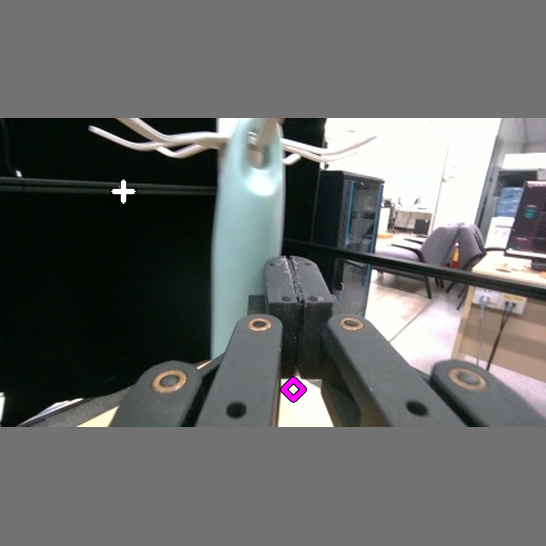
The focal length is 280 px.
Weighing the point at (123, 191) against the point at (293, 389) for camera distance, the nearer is the point at (293, 389).
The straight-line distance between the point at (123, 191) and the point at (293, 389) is 0.88 meters.
